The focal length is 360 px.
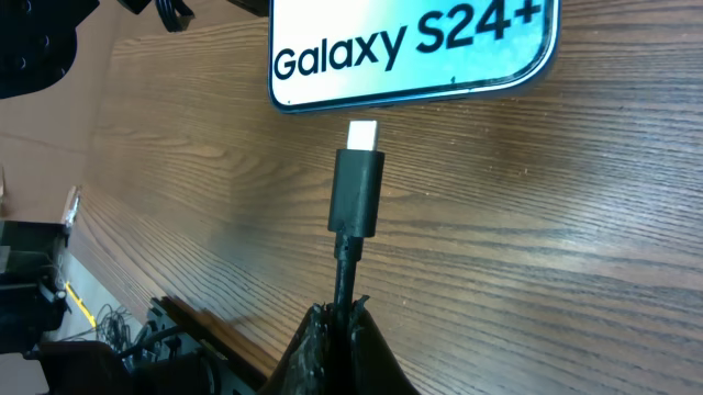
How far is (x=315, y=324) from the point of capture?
0.08m

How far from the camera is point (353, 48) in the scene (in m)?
0.09

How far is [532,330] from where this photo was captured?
216mm

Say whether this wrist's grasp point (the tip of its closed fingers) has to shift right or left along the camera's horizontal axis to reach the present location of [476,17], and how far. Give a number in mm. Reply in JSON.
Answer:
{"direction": "right", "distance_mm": 26}

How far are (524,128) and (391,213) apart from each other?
11.2 cm

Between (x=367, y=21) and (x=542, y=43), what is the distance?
4.0 centimetres

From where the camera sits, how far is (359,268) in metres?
0.29

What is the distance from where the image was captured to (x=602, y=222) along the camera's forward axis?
0.665 feet

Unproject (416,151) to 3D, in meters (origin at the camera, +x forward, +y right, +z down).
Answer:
(0.278, 0.053, -0.034)

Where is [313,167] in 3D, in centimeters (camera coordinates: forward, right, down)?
(34.0, -3.3, -2.7)

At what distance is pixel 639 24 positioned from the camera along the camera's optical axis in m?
0.20

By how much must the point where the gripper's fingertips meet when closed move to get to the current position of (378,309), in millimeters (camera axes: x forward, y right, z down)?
(186, 24, 55)

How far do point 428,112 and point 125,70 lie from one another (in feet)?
2.04

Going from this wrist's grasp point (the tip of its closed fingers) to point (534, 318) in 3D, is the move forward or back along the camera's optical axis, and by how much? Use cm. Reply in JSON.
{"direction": "forward", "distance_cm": 12.2}

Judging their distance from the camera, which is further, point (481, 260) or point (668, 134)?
point (481, 260)

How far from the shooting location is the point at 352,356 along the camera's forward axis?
70 millimetres

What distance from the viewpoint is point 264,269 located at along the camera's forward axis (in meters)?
0.36

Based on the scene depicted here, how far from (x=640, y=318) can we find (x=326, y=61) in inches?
8.34

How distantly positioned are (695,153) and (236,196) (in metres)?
0.38

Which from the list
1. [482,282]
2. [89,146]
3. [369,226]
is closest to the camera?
[369,226]

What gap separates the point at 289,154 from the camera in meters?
0.36

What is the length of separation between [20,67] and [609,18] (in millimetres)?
310

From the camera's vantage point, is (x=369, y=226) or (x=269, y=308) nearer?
(x=369, y=226)

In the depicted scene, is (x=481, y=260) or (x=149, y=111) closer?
(x=481, y=260)

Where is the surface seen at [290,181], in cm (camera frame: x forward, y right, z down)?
(35.7, -5.8, -1.4)

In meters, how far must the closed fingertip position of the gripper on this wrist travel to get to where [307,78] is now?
0.07

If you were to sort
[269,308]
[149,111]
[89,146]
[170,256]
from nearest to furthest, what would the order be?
[269,308]
[170,256]
[149,111]
[89,146]
